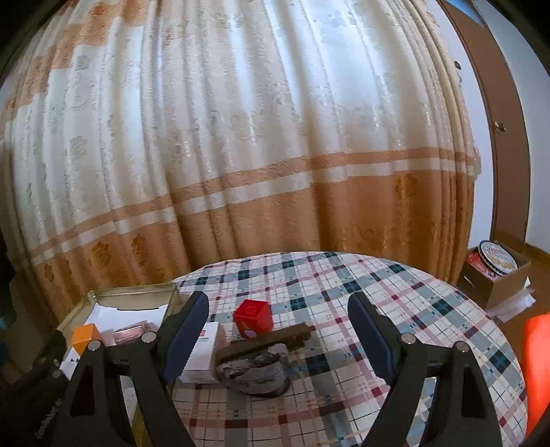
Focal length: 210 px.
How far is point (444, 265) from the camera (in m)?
0.537
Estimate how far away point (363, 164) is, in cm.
50.7
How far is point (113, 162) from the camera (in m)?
0.380
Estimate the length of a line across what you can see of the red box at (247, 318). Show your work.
True size ≈ 4.5 cm
Edges: (233, 321), (272, 315)
Apparent size = √((272 − 233)² + (321 − 315)²) = 39 px
